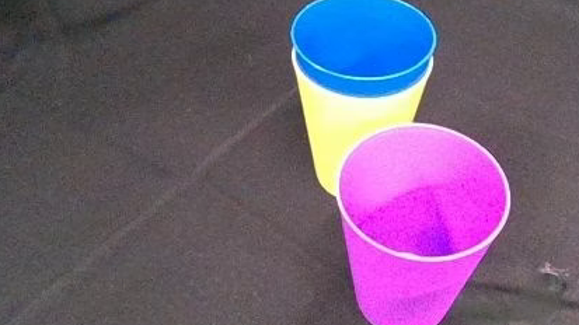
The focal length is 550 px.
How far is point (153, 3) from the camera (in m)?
0.41
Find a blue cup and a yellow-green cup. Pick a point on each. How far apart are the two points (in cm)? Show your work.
Blue cup: at (362, 44), depth ≈ 27.7 cm
Yellow-green cup: at (325, 135), depth ≈ 25.9 cm
Gap in the image plane ≈ 5.0 cm
Depth gap = 27.7 − 25.9 = 1.8 cm
Total distance = √(gap in the image plane² + depth gap²) = √(5.0² + 1.8²) = 5.3 cm
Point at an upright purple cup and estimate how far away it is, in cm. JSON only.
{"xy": [419, 233], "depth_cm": 26.4}
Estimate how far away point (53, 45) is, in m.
0.37
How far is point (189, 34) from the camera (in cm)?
38.8
